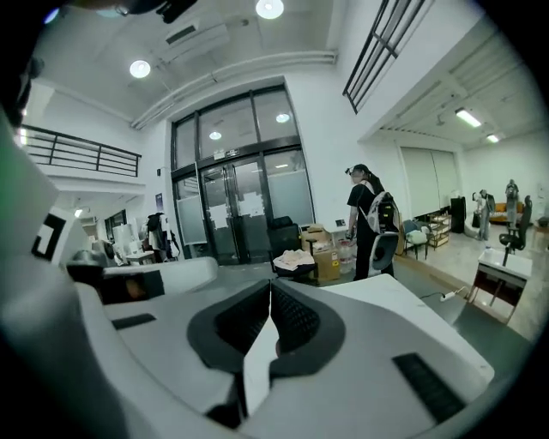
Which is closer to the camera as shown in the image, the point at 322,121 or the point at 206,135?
the point at 322,121

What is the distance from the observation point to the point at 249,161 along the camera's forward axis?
2886mm

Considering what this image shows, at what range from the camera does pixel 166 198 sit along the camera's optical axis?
288.2cm

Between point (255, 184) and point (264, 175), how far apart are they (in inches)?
12.00

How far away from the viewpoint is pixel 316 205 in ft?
8.299

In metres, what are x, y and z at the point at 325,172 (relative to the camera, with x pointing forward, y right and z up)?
(2.442, 1.051, 0.904)

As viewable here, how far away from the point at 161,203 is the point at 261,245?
294.1 cm

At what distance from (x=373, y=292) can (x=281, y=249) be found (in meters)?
1.687

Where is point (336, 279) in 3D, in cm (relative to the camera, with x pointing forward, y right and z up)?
(178.1, 97.7, -95.5)

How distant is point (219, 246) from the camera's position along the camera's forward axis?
3121 mm

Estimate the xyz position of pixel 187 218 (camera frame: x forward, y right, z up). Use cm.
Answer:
(318.9, -236.3, -2.1)

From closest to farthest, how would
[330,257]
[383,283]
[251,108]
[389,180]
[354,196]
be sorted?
[383,283]
[354,196]
[330,257]
[389,180]
[251,108]

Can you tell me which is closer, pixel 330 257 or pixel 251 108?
pixel 330 257

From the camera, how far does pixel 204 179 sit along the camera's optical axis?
3.059 meters

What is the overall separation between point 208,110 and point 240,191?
110.70 inches

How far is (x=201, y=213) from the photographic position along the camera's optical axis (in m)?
3.121

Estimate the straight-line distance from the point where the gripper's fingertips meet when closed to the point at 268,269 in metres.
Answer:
2.777

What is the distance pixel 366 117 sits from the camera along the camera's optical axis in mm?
1729

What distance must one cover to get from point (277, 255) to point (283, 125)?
2.930 meters

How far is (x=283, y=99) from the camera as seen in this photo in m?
2.698

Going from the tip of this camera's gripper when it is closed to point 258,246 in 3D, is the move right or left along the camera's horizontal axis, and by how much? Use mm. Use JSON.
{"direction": "left", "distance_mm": 342}

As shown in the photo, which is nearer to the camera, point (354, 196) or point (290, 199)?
point (354, 196)

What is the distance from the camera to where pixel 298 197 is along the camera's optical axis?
110.69 inches

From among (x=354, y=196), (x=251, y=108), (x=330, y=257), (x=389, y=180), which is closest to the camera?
(x=354, y=196)

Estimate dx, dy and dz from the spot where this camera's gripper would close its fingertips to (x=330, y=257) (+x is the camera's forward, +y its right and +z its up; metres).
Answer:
(1.678, 0.853, -0.543)

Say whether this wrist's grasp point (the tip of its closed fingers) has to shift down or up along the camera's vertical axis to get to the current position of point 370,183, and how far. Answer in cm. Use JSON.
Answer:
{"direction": "up", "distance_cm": 43.4}

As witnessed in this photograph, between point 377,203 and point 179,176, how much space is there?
14.034 feet
